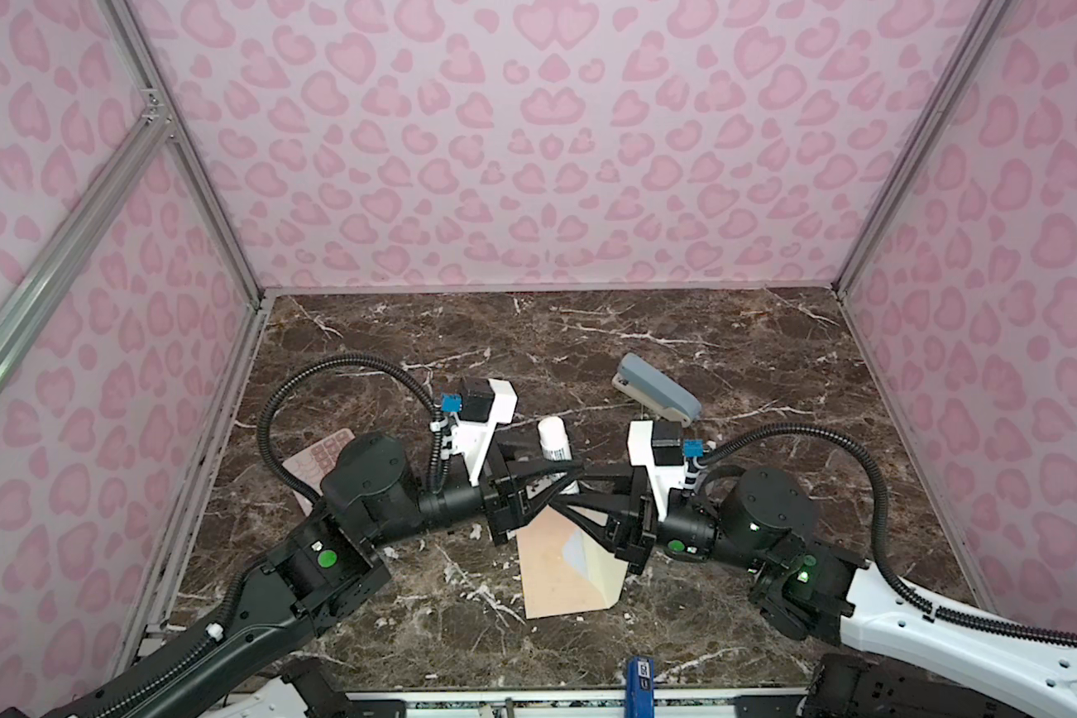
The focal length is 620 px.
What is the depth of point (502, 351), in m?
1.134
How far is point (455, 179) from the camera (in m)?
1.083
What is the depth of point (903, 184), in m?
1.052
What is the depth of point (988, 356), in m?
0.912
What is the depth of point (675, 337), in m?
1.153
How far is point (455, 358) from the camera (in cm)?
113.1
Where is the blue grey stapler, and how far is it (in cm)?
(635, 377), 103.3 cm
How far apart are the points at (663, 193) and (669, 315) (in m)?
0.231
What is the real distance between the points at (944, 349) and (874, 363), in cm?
17.0
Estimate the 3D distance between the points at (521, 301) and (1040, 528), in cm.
85.7
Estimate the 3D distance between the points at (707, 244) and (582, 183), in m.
0.289
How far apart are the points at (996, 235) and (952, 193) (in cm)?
9.9
